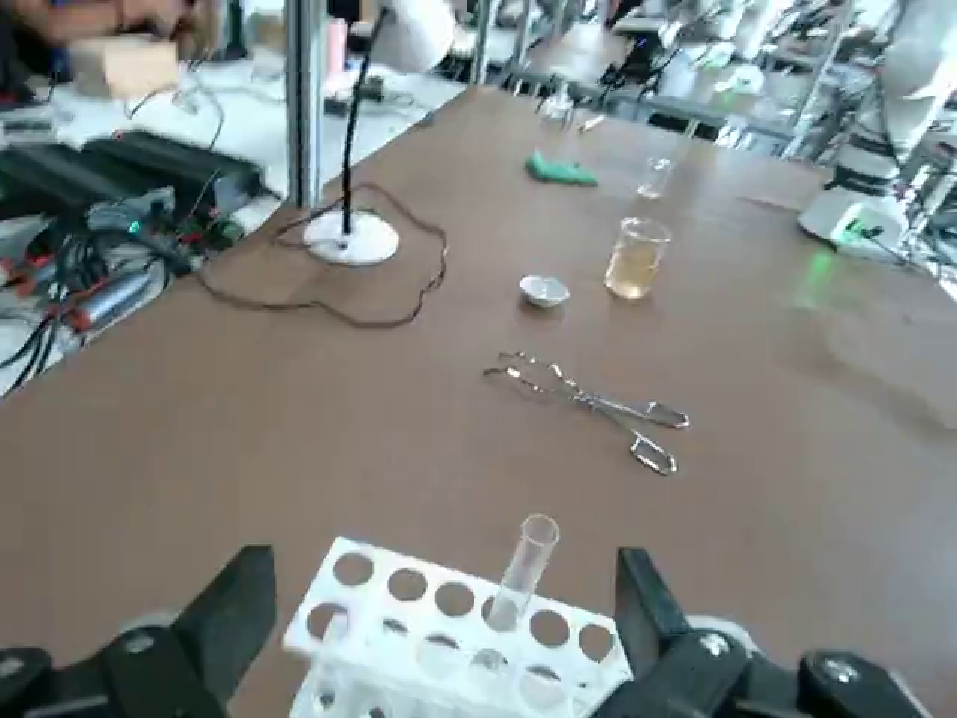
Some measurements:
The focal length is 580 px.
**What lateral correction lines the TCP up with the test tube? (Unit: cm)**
It comes to 3.7 centimeters to the right.

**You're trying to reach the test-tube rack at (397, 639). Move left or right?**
Left!

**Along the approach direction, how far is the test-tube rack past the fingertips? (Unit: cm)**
I'd say 13.8 centimeters.

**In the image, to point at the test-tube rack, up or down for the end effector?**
Down, in its own frame.

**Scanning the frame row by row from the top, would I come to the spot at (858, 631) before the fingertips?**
No.

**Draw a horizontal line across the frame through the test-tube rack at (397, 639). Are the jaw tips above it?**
Yes.

